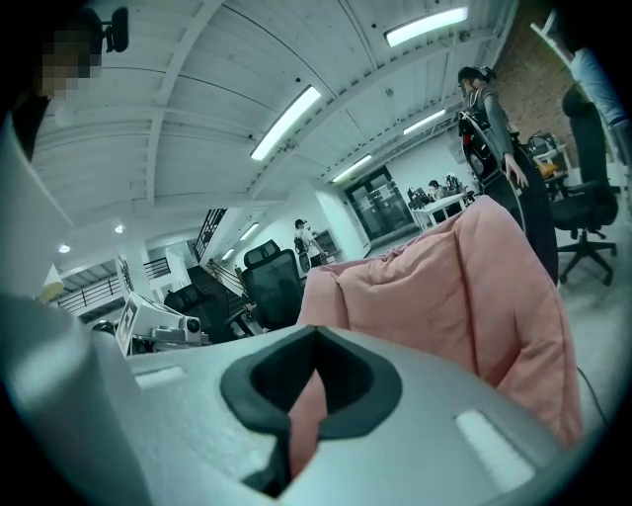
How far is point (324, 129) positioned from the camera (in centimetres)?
221.1

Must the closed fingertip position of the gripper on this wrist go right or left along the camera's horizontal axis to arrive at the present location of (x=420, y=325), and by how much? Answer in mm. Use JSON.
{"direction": "right", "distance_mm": 263}

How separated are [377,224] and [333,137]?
9.729 ft

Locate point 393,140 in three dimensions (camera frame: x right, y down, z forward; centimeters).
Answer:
(196.7, -293.7, 320.6)

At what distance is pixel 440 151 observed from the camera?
9.907ft

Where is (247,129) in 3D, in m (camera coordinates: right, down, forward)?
(-0.952, -1.600, 1.538)

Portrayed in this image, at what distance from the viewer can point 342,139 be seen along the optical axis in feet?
8.775

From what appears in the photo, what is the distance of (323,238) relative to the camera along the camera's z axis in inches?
136.73

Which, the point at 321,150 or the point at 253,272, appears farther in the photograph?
the point at 321,150

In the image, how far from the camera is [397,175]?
3.856 m

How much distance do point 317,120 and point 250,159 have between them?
1.239 metres

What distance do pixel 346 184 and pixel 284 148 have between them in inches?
124.55

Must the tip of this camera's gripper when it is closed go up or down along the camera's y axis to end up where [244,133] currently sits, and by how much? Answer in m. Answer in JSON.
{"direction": "up", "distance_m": 1.625}

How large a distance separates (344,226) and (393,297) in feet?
11.877

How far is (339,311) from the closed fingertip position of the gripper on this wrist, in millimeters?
377

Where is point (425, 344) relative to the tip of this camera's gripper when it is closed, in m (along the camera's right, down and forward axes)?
(0.265, 0.175, 0.179)

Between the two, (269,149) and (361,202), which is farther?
(361,202)

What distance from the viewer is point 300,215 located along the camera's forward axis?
366.9 cm

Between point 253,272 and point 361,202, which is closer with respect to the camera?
point 253,272

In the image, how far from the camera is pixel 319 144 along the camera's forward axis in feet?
8.414

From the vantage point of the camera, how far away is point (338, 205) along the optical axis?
4110 mm

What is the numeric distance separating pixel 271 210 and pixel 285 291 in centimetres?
340.7

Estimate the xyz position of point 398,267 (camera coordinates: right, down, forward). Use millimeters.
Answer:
(205, 42, 362)

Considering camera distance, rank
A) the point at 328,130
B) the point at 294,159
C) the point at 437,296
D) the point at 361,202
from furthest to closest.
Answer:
the point at 361,202 → the point at 294,159 → the point at 328,130 → the point at 437,296

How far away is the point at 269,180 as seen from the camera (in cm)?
260.1

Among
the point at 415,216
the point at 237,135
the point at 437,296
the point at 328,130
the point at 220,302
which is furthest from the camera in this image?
the point at 415,216

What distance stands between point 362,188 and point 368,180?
0.315 meters
